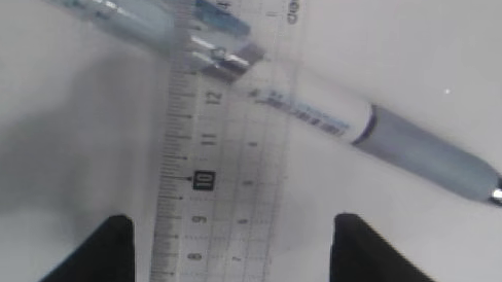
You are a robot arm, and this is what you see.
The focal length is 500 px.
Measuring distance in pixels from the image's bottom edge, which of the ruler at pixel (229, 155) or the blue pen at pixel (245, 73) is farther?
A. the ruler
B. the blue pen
B
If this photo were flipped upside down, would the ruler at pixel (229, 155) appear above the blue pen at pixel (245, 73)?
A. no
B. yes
B
